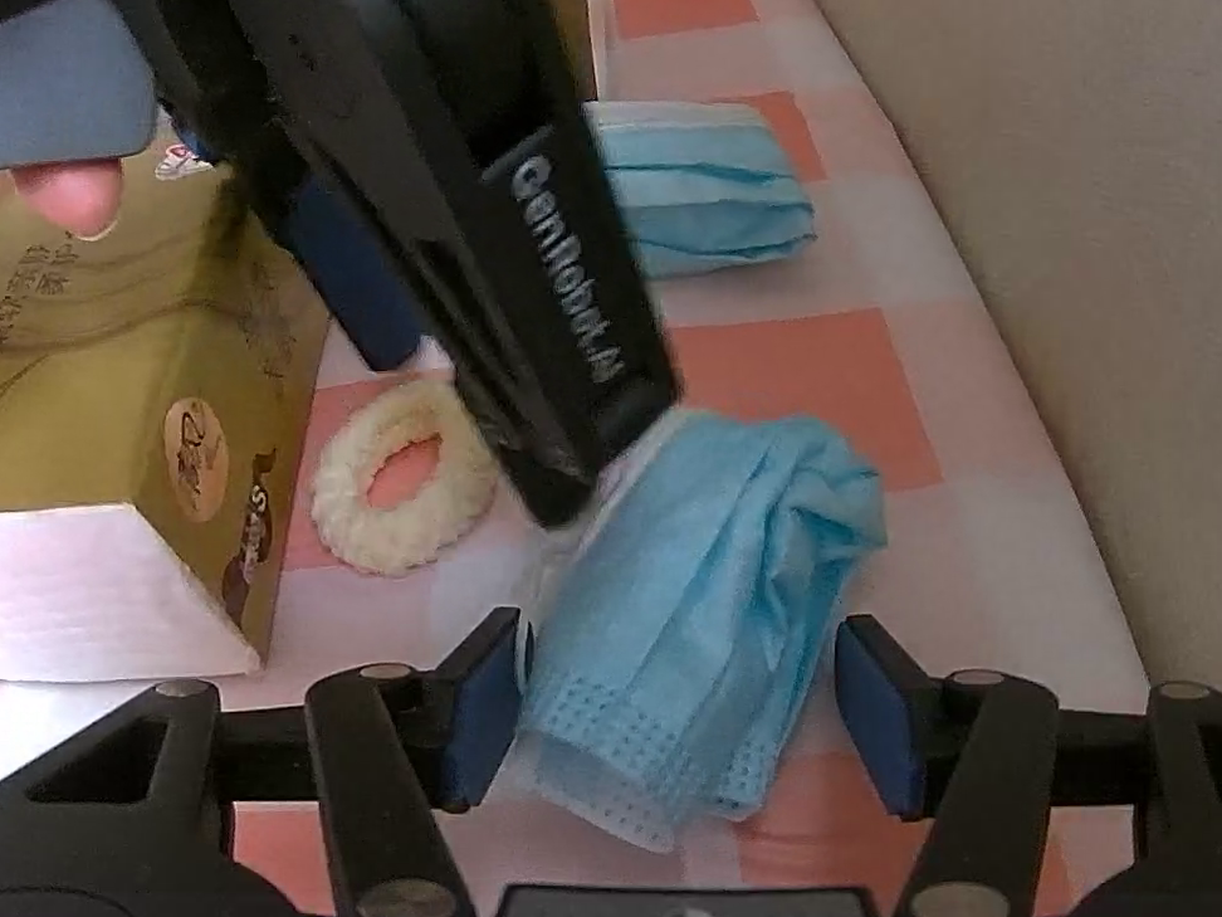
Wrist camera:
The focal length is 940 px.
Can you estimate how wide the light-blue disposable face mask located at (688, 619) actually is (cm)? 4.3
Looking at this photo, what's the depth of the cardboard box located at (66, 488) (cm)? 13.5
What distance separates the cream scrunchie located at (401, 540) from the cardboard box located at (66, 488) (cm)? 7.8
